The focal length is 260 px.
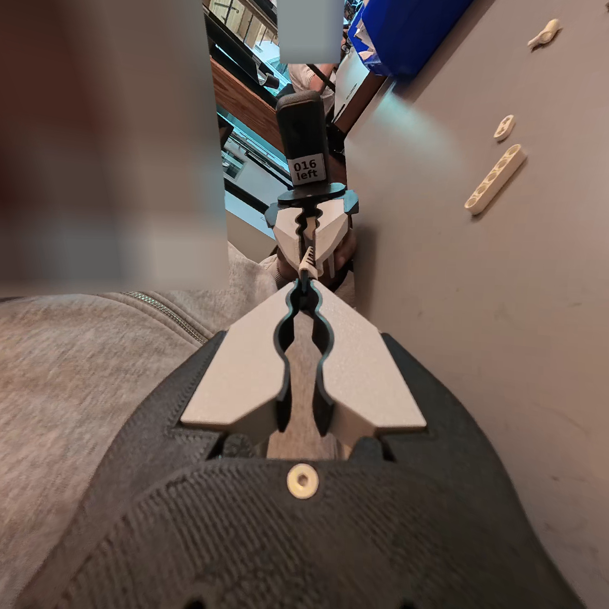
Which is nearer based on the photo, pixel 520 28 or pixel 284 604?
pixel 284 604

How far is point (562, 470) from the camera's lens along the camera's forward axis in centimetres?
7.9

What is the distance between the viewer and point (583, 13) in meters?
0.15

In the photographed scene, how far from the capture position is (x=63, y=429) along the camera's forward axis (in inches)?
5.17

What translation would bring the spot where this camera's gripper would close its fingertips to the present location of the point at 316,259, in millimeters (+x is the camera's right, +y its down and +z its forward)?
(8, -16, 20)

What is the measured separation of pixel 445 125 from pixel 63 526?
37.0 cm

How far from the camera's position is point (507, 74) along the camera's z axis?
18.9 cm

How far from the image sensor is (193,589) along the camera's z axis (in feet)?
0.12

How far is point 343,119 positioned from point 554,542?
693 mm

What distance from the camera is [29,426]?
0.12 m

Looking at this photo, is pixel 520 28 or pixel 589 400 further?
pixel 520 28

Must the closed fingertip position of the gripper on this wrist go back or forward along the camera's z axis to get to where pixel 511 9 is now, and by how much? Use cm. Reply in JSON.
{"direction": "forward", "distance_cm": 7.4}

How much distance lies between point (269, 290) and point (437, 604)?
275 mm

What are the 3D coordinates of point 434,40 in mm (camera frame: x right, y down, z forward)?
(167, -341, 329)

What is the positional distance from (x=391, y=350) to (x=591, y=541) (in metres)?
0.07

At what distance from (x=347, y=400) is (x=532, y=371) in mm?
79

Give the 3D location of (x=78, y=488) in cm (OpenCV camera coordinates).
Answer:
(-10.7, 8.7, 12.1)

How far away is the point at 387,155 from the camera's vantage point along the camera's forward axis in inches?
12.46

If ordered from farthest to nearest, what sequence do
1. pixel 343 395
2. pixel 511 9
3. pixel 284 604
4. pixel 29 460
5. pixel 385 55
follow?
pixel 385 55 → pixel 511 9 → pixel 29 460 → pixel 343 395 → pixel 284 604

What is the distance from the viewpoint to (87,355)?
15.8 centimetres

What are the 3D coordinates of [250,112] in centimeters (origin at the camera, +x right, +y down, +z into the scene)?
(-32.5, -116.4, 154.7)

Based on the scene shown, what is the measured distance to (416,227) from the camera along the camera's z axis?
0.20 meters

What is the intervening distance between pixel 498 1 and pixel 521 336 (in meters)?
0.36

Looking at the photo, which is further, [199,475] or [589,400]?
[589,400]

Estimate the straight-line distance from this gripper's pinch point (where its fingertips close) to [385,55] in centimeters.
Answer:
37.9

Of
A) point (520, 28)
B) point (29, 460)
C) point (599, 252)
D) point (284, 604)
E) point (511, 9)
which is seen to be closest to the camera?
point (284, 604)

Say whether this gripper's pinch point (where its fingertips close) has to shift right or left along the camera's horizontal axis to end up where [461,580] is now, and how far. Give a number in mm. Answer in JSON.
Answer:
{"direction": "right", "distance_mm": 24}
